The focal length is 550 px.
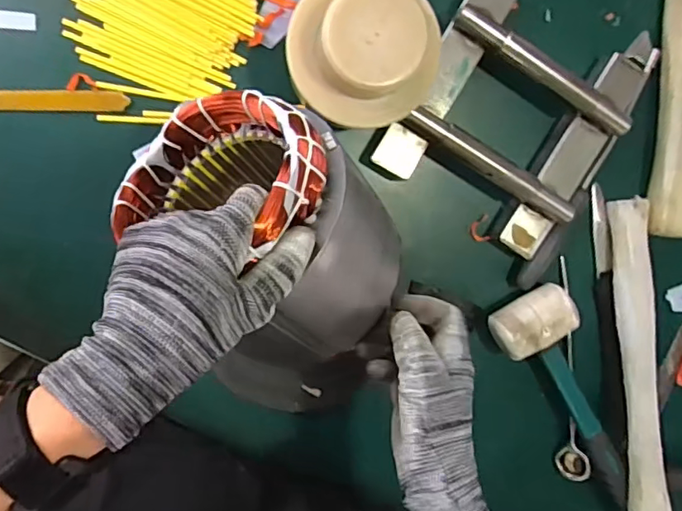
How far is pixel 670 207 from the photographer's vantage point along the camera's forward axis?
0.518m

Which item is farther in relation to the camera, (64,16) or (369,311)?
(64,16)

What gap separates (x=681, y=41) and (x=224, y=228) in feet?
1.497

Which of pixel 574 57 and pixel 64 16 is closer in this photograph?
pixel 64 16

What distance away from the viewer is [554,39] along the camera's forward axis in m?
0.506

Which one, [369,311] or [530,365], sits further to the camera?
[530,365]

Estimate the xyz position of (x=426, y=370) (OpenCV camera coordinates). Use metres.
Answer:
(0.053, 0.072, 0.353)

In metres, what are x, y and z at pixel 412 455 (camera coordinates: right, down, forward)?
(0.044, 0.122, 0.345)

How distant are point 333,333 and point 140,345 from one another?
0.132m

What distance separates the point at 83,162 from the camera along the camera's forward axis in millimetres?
467

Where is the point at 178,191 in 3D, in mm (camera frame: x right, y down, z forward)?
(-113, -44, 377)

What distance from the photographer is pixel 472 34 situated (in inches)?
18.31

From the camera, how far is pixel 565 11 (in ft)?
1.656

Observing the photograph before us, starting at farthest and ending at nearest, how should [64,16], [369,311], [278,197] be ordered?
1. [64,16]
2. [369,311]
3. [278,197]

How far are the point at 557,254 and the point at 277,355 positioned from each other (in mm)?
278

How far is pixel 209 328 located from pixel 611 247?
1.368 ft

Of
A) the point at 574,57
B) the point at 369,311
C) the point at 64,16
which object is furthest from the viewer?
the point at 574,57

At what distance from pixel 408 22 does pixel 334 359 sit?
29.9 cm

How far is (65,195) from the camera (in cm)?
47.2

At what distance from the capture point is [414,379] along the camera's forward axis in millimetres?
350

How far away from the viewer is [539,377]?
1.811ft

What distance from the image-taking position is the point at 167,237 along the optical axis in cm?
26.4

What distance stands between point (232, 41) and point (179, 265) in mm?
276
